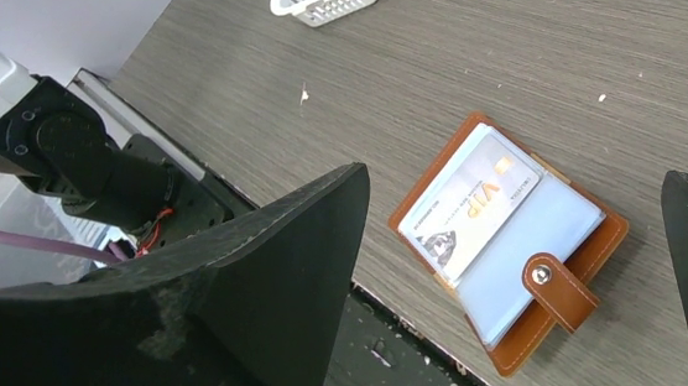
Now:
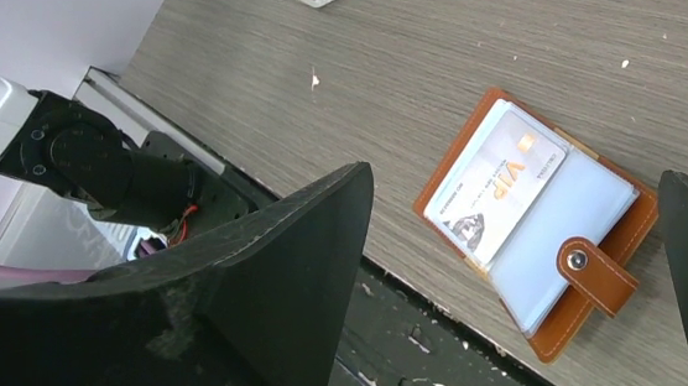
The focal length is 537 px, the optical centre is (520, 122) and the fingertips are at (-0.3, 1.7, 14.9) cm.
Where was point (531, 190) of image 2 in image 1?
[503, 210]
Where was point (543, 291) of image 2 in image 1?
[508, 306]
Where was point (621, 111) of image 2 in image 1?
[595, 142]
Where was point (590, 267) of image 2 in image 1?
[554, 283]
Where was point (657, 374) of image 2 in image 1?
out of view
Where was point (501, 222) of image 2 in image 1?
[473, 239]
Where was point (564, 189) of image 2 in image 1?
[536, 211]
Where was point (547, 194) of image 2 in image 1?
[519, 215]
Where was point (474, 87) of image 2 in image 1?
[457, 111]
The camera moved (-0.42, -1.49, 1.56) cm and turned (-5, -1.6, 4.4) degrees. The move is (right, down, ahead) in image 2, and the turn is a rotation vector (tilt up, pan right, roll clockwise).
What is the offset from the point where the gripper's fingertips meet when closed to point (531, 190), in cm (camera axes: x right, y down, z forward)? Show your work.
In image 1: (503, 210)
Lens distortion: small
With the camera's turn undone = (503, 210) rotated by (5, 1.6, -4.4) degrees = (523, 163)
Shift in y = 163 - 190 = -27 px
Pixels from centre = 163 - 122 = 41 px
Depth = (focal length * move down - pixels from centre * move ahead) / shift = (537 * (-1.49) - 41 * 1.56) / (-27) = (-800.13 - 63.96) / (-27) = -864.09 / (-27) = 32.0 cm
Right of the camera = (x - centre x) * depth / focal length = (531 - 520) * 32.0 / 537 = 0.7 cm
Down from the camera = (y - centre y) * depth / focal length = (190 - 122) * 32.0 / 537 = 4.1 cm
From the fingertips = (right, down, depth) - fingertips = (0.7, 4.1, 32.0) - (-0.3, 1.7, 14.9) = (1.0, 2.4, 17.1) cm
Would the fingertips close on that exact spot? no
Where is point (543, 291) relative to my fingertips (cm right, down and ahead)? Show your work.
In image 1: (508, 306)
Lens distortion: small
With the camera's turn undone = (508, 306) rotated by (5, 1.6, -4.4) degrees = (535, 255)
Shift in y = 255 - 291 = -36 px
Pixels from centre = 255 - 122 = 133 px
Depth = (focal length * move down - pixels from centre * move ahead) / shift = (537 * (-1.49) - 133 * 1.56) / (-36) = (-800.13 - 207.48) / (-36) = -1007.61 / (-36) = 28.0 cm
Right of the camera = (x - centre x) * depth / focal length = (543 - 520) * 28.0 / 537 = 1.2 cm
Down from the camera = (y - centre y) * depth / focal length = (291 - 122) * 28.0 / 537 = 8.8 cm
From the fingertips = (right, down, depth) - fingertips = (1.2, 8.8, 28.0) - (-0.3, 1.7, 14.9) = (1.5, 7.1, 13.1) cm
Would the fingertips close on that exact spot? no
